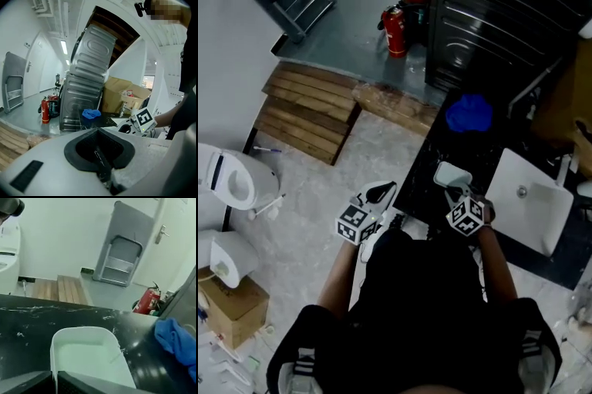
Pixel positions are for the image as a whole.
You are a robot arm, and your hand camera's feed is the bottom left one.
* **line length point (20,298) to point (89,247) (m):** 1.8
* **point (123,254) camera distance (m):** 1.8
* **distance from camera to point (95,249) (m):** 1.8
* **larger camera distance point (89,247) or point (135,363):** point (89,247)
